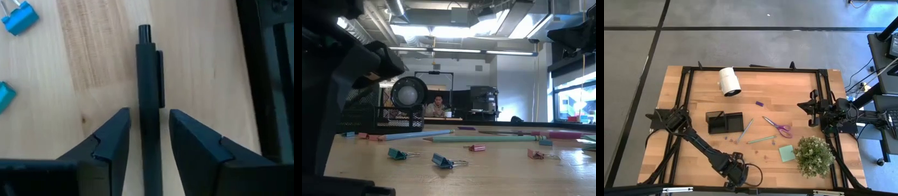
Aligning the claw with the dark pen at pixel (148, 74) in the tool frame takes 0.0 centimeters right and 2.8 centimeters up.
